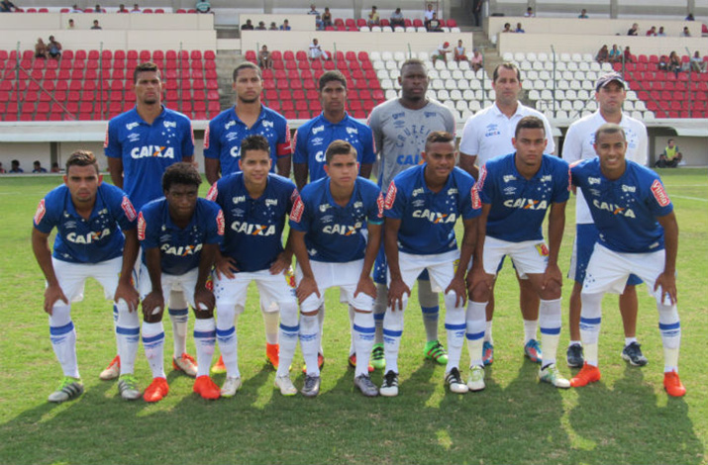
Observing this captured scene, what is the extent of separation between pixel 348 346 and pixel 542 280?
1.75 meters

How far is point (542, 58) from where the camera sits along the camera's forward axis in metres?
29.0

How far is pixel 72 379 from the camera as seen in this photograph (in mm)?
4562

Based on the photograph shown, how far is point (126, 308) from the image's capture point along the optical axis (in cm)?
458

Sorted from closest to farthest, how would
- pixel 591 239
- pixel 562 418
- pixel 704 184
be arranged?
1. pixel 562 418
2. pixel 591 239
3. pixel 704 184

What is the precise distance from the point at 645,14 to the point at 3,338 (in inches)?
1367

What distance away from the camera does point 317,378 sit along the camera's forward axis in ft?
15.2

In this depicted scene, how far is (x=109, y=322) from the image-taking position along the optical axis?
6.22 m

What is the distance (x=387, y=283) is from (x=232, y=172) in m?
1.47

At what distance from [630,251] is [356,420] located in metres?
2.29

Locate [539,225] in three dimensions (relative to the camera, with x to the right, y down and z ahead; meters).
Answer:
(1.37, -0.06, 4.88)

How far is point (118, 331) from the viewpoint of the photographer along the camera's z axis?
4641mm

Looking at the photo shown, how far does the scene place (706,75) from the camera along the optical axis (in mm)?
28906

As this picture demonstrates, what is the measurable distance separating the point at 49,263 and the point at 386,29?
1062 inches

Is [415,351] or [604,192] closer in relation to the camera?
[604,192]

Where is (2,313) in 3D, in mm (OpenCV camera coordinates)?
(-3425, 786, 6402)

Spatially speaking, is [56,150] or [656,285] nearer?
[656,285]

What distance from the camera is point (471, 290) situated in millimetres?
4754

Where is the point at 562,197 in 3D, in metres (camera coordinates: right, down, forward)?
(1.49, -0.25, 4.70)

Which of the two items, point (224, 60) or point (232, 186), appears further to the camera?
point (224, 60)

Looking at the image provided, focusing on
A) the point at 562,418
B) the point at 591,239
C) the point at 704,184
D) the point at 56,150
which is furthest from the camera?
the point at 56,150

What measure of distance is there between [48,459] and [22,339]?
2325 millimetres

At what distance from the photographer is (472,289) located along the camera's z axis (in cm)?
474
